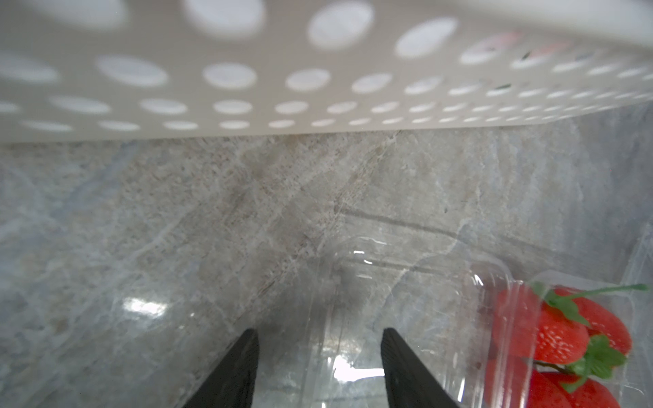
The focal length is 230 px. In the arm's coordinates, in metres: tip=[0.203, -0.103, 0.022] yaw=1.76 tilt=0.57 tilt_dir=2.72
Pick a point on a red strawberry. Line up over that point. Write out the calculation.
Red strawberry: pixel (581, 395)
Going straight down, the gripper lands at: (313, 323)
Gap right in the picture ≈ 0.143 m
Gap up in the picture ≈ -0.047 m
Picture right, in the arm's axes = (cos(yaw), sin(yaw)) = (cos(1.76), sin(1.76)) = (-0.188, 0.982)
Picture up, in the arm's axes = (-sin(yaw), cos(yaw)) = (-0.982, -0.188)
Move = gap right × picture right + gap up × picture up = 0.143 × (-0.188, 0.982) + (-0.047) × (-0.982, -0.188) = (0.019, 0.149) m
New position = tip + move = (0.203, -0.103) + (0.019, 0.149) = (0.222, 0.046) m
Distance to move = √(0.019² + 0.149²) = 0.150 m
Lined up already (within 0.02 m)? 0.150 ≥ 0.02, so no
